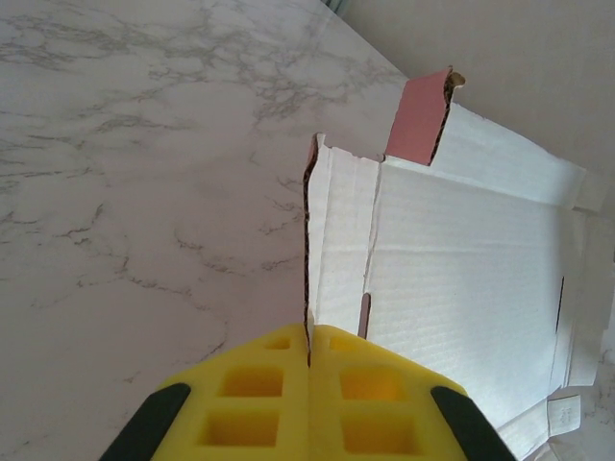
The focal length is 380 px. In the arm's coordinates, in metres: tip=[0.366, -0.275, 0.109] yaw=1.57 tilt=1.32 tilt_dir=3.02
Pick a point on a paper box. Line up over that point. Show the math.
Paper box: pixel (468, 245)
Going straight down, the gripper lands at: (206, 442)
Error right in the picture ≈ 0.074 m
Error up in the picture ≈ 0.063 m
Picture right, in the arm's axes = (cos(yaw), sin(yaw)) = (cos(1.57), sin(1.57)) = (0.001, 1.000)
Picture up, in the arm's axes = (-sin(yaw), cos(yaw)) = (-1.000, 0.001)
Move = error right * picture right + error up * picture up = 0.074 * (0.001, 1.000) + 0.063 * (-1.000, 0.001) = (-0.063, 0.074) m
Goal = tip + move = (0.366, -0.275) + (-0.063, 0.074) = (0.303, -0.201) m
Distance to move = sqrt((-0.063)^2 + 0.074^2) = 0.097 m
Lined up before moving (within 0.02 m)? 0.097 >= 0.02, so no
